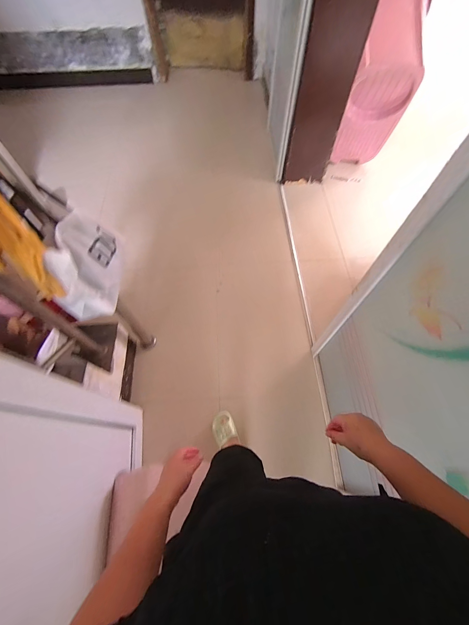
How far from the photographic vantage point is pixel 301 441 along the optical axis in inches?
48.81

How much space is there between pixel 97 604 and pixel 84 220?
1825 mm

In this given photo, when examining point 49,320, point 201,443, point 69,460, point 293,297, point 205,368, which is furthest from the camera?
point 293,297

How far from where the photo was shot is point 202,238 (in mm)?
1906

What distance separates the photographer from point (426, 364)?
562mm

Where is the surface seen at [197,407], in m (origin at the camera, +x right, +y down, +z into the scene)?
(-0.178, 0.462, 1.281)

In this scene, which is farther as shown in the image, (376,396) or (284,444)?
(284,444)

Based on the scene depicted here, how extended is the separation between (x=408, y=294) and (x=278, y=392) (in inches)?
34.34

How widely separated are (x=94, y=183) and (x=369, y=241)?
193.5 centimetres

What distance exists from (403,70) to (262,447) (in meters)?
2.20

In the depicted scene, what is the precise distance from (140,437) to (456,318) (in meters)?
1.23

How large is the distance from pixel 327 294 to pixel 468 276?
114.8cm

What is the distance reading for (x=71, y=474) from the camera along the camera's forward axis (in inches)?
29.54

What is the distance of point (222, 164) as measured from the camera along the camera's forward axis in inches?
83.35

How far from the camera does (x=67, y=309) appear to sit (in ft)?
2.25

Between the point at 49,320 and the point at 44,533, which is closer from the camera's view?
the point at 44,533

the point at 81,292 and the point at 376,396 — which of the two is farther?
the point at 376,396

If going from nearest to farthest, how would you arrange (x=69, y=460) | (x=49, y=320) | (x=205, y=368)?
1. (x=69, y=460)
2. (x=49, y=320)
3. (x=205, y=368)

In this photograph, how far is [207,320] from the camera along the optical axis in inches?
59.78

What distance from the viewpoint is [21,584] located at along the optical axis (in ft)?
1.79

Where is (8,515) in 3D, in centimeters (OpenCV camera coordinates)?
(-46.7, 42.0, 54.7)

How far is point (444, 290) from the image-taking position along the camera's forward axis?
1.690ft

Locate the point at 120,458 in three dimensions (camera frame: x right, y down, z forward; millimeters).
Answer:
(-435, 558, 1012)
